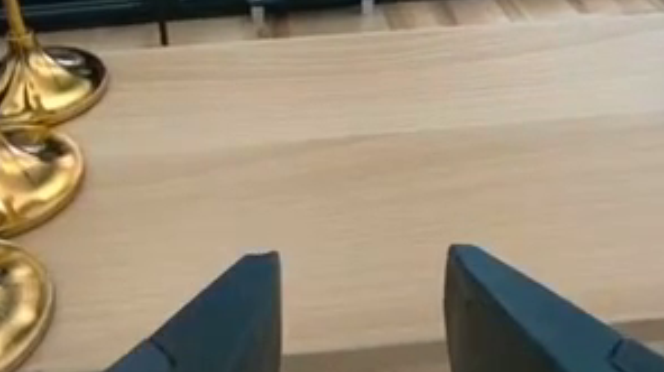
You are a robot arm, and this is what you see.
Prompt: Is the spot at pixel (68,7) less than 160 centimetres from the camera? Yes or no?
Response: Yes

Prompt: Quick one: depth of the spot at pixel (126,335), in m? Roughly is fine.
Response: 0.23 metres

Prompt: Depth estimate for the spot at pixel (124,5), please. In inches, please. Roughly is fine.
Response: 27 inches

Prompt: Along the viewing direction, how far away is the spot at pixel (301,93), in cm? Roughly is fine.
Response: 34 centimetres

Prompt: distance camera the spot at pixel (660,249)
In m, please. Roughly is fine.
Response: 0.26 metres

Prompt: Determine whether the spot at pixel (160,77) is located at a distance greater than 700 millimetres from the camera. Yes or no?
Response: No

